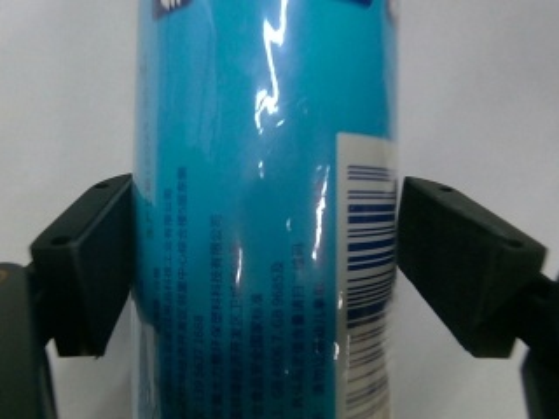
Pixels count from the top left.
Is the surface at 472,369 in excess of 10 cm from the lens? Yep.
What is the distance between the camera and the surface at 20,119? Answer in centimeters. Approx. 11.0 cm.
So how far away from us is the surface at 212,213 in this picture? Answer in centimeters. Approx. 7.1 cm.
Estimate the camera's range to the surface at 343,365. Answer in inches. Approx. 2.9 in.
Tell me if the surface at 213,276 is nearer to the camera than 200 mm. Yep.
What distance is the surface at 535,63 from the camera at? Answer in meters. Approx. 0.139 m.
